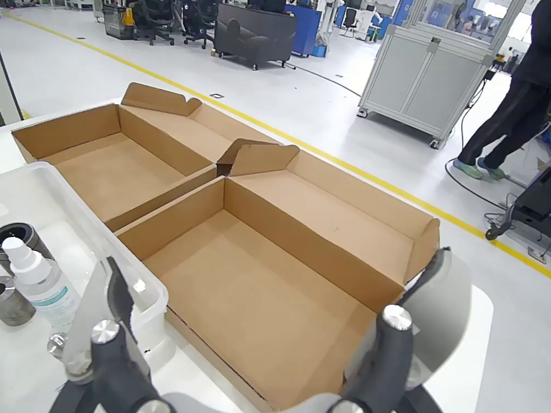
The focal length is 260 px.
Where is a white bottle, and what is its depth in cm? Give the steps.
Location: (40, 280)
Endpoints: (23, 295), (57, 265)
Apparent size = √((57 − 23)² + (295 − 265)²) = 45 px
Physical size ≈ 4.1 cm
Distance = focal length × physical size ÷ apparent size = 260 × 4.1 ÷ 45 = 23.7 cm
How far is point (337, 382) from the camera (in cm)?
30.7
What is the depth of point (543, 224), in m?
1.48
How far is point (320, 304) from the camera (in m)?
0.38
